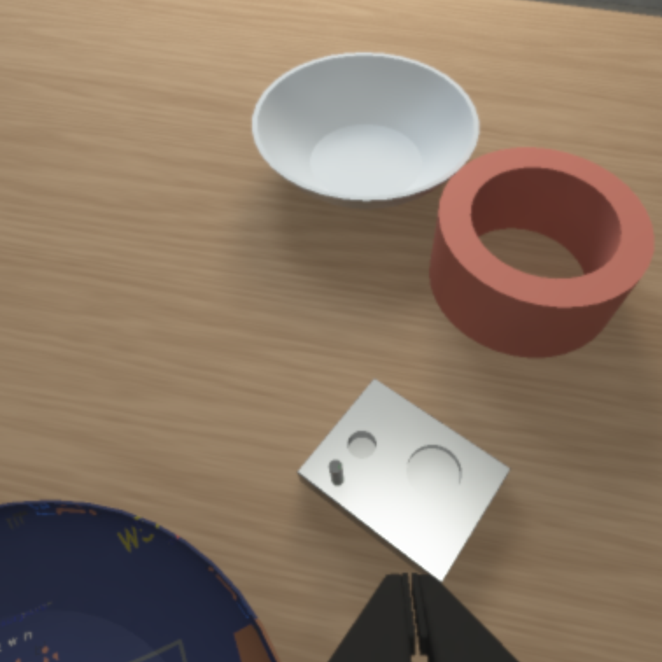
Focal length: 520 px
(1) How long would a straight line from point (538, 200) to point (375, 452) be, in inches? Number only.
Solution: 6.9
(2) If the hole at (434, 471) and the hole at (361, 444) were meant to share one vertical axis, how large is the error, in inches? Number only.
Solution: 1.4
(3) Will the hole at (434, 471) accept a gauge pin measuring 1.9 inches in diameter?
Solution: No
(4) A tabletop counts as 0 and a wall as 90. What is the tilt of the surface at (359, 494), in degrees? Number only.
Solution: 0
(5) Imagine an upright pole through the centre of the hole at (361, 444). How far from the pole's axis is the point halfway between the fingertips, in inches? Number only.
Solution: 2.7
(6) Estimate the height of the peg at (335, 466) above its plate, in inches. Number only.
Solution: 0.8
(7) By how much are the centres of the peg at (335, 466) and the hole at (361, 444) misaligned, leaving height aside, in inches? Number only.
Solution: 0.8
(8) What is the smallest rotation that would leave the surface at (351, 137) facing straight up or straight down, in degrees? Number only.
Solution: 0
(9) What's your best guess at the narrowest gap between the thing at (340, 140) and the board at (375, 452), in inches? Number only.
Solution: 3.9
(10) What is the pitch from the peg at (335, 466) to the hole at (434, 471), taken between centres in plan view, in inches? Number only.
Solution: 1.7
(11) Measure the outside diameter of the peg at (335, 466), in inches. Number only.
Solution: 0.2
